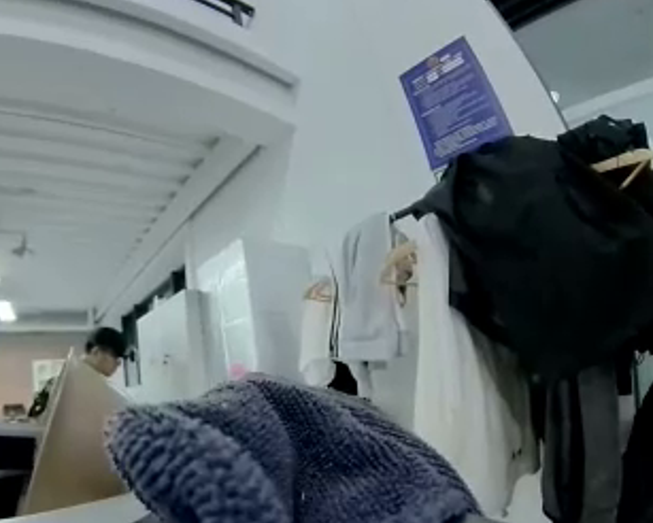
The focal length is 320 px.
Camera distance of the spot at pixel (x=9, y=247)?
175.0 centimeters.

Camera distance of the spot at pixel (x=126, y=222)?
259.6 centimeters.

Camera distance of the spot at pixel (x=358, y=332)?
87.5 centimeters.

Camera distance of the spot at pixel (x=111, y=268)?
337.4 centimeters.

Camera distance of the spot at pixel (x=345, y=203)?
137.9 centimeters.

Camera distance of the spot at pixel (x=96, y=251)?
289.8 centimeters.

